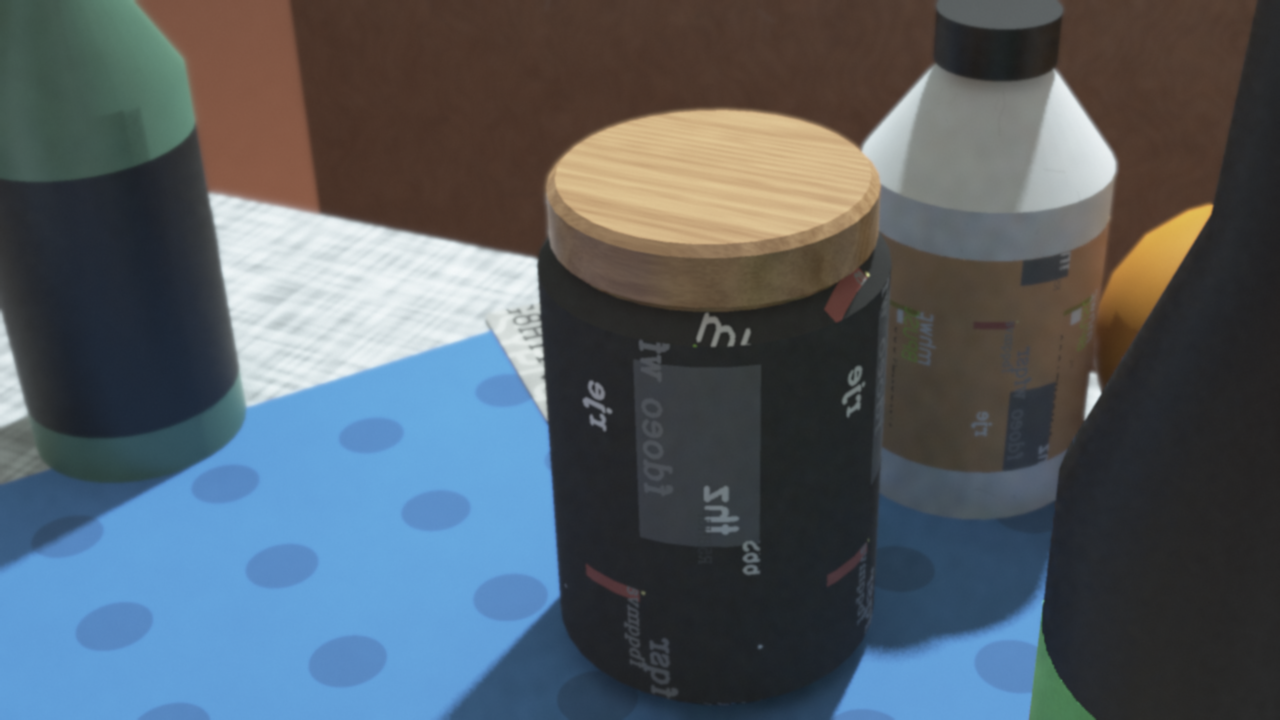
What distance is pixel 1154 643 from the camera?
0.673 ft

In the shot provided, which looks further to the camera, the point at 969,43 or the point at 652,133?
the point at 969,43

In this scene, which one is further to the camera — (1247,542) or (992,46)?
(992,46)

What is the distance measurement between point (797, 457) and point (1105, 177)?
4.75 inches

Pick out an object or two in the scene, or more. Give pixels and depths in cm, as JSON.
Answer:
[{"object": "bottle", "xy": [989, 264], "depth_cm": 40.8}]

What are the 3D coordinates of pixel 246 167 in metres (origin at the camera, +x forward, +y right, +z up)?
(2.414, -0.561, 0.275)

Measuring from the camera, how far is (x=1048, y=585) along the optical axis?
0.754 feet

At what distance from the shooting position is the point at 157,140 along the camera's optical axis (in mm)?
435

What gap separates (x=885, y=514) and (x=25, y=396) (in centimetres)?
24.0

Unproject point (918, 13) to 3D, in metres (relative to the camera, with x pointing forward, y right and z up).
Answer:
(0.637, 0.105, 0.130)

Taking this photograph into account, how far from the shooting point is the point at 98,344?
0.450 metres

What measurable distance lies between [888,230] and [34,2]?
0.218m

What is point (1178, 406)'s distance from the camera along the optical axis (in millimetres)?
201

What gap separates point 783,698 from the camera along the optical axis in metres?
0.390

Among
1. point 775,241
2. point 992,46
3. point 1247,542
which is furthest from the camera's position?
point 992,46

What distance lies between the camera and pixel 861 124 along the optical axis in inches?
26.39

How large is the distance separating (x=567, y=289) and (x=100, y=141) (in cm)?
14.7

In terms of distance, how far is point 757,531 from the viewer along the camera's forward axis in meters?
0.357
